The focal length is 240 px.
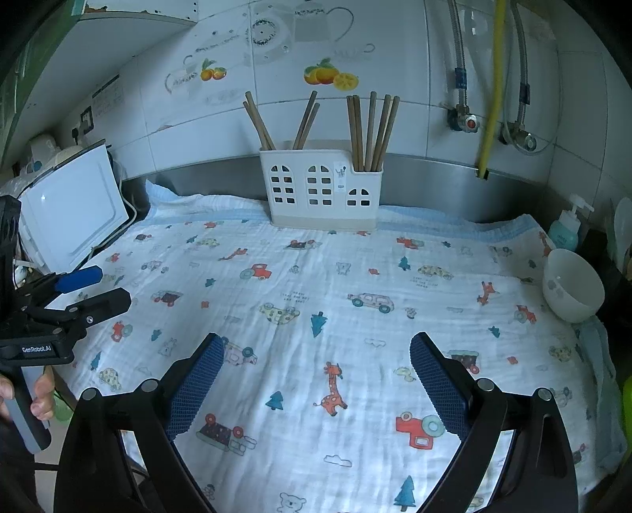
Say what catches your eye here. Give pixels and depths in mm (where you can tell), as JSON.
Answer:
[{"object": "white bowl", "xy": [573, 288]}, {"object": "steel backsplash", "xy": [435, 186], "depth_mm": 409}, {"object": "cartoon-print cloth", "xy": [316, 296], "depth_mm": 292}, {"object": "white holder", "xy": [322, 190], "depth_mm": 366}, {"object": "yellow gas hose", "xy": [497, 87]}, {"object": "soap bottle", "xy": [565, 229]}]

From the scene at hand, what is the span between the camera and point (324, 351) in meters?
0.234

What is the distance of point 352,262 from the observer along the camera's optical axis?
341 mm

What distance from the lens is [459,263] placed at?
0.321 meters

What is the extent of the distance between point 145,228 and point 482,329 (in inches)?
26.71

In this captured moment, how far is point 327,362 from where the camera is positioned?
0.223 m

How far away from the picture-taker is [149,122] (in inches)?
16.72

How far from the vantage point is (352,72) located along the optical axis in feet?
1.067

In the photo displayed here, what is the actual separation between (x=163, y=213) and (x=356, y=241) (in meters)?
0.490

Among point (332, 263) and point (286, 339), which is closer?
point (286, 339)

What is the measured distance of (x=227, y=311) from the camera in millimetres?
280

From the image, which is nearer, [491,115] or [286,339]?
[286,339]

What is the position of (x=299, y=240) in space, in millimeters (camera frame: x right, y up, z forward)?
(-25, 44, 391)

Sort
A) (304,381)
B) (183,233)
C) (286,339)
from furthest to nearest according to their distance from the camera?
(183,233), (286,339), (304,381)

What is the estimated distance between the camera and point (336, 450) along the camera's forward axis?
6.14 inches

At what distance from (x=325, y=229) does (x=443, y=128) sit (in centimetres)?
30.4

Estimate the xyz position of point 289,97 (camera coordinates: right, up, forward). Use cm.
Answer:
(-4.8, 32.3, 37.6)

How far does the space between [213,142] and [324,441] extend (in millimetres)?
564
